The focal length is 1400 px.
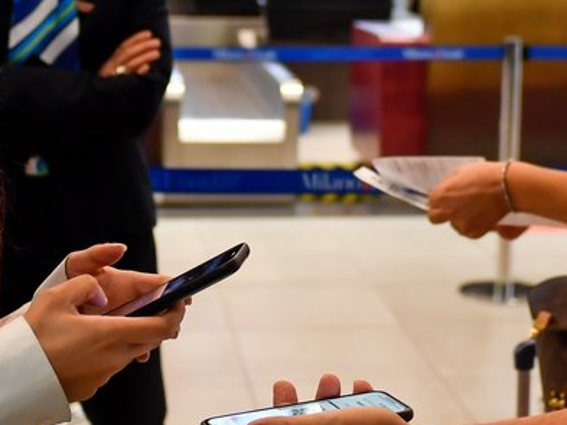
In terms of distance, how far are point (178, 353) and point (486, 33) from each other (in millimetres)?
3870

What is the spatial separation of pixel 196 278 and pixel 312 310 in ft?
15.3

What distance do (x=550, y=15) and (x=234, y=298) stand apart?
3.37 m

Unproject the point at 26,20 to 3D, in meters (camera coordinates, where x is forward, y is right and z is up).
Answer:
(2.71, -0.49, 0.37)

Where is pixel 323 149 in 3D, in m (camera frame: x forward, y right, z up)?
(10.71, 0.31, 0.49)

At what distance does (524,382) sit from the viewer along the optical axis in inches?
105

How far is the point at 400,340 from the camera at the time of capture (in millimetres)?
5531

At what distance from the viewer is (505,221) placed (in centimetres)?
252

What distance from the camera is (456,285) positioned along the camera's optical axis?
645cm

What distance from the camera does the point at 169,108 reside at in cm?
826

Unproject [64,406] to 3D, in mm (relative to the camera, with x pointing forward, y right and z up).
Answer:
(1285, -197, -176)

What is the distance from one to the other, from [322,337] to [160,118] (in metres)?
3.08

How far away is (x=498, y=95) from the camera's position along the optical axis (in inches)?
336

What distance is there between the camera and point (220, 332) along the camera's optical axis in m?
5.63

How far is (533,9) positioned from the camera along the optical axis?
27.8 feet

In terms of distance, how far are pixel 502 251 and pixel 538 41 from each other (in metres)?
2.78

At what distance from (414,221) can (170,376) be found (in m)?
3.16

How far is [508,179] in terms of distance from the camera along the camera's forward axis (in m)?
2.29
